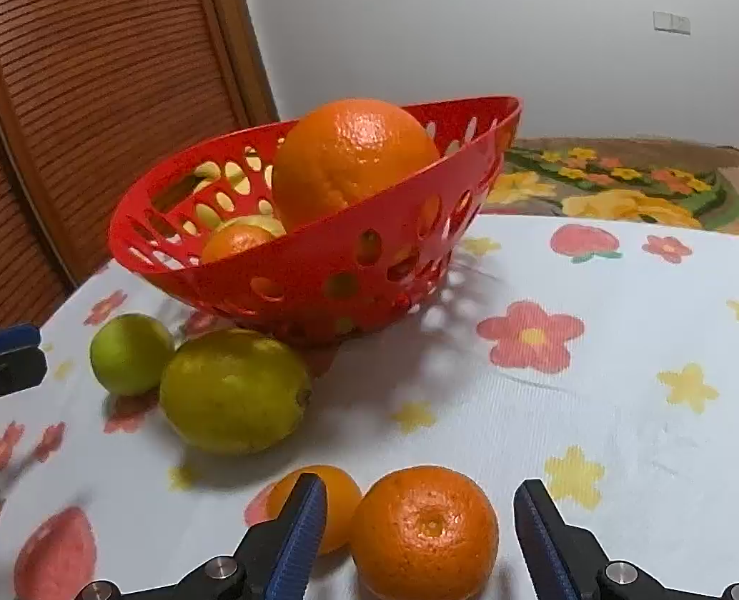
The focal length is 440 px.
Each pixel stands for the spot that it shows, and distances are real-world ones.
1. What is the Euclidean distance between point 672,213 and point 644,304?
Best guess: 783 mm.
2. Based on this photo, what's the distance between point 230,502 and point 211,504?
About 10 mm.
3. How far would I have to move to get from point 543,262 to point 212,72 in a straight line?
Somewhere around 1178 mm.
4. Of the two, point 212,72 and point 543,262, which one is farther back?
The more distant is point 212,72.
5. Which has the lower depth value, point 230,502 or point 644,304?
Closer: point 230,502
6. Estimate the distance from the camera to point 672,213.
The camera is 778 mm from point 672,213.
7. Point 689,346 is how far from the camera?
Looks like 174 mm.
